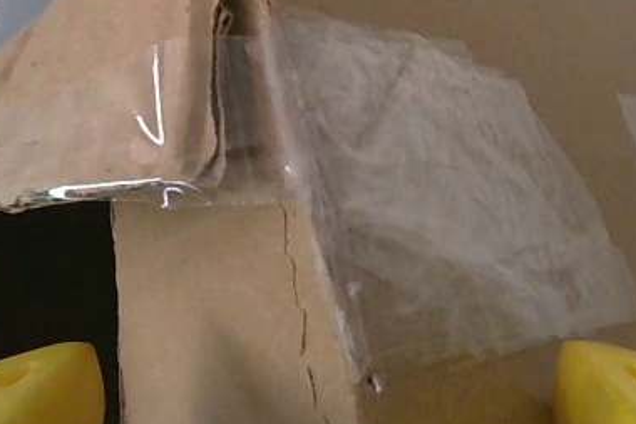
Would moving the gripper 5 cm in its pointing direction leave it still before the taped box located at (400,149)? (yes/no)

no

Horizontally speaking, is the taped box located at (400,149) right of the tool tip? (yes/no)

yes

